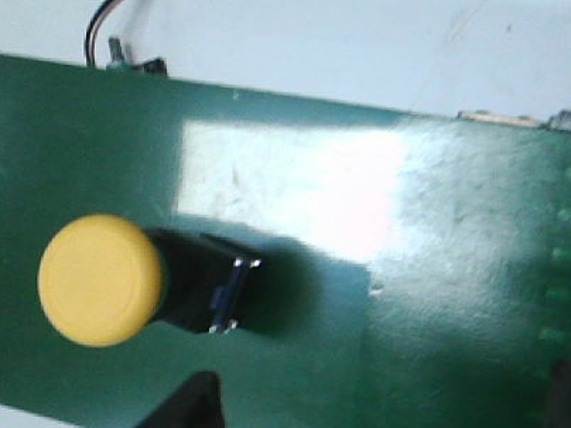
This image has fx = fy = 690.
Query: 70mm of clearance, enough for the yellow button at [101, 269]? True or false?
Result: true
